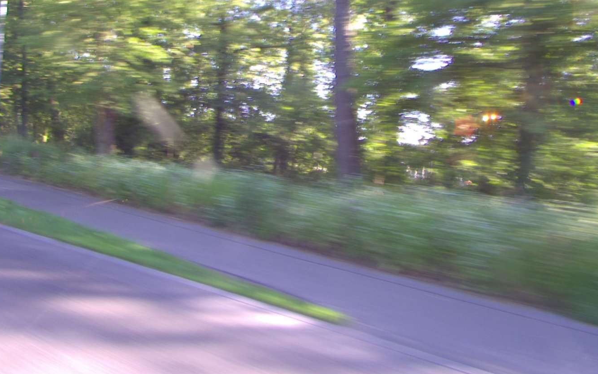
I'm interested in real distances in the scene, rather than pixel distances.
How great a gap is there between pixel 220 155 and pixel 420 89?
9.42 m

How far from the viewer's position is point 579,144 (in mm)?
13041

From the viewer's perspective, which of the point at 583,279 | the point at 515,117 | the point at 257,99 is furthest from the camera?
the point at 257,99

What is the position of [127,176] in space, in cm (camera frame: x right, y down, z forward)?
(-414, -24, 1034)

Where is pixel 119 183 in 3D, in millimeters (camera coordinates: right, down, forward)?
(-4486, -86, 10729)

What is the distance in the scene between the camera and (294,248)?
812 centimetres

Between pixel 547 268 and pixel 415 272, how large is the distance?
174 centimetres

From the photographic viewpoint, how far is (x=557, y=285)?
6.31 meters

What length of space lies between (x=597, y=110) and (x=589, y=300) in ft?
15.3

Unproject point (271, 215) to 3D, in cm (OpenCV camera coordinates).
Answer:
(-56, 54, 870)

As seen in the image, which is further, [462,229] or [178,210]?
[178,210]

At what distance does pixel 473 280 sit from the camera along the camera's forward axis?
6.75 meters

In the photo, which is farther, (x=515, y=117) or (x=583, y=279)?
(x=515, y=117)

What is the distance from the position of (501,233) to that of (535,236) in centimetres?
116

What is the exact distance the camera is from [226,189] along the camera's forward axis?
9.81m

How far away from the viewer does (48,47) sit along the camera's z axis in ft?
34.9

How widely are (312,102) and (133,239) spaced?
11948mm

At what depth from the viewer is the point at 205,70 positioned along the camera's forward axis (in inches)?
672

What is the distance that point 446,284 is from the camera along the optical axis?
694 centimetres

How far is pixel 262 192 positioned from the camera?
340 inches

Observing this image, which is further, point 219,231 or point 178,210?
point 178,210

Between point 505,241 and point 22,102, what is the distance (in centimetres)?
2526

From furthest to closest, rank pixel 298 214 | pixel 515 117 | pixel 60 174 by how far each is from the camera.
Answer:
pixel 60 174
pixel 515 117
pixel 298 214
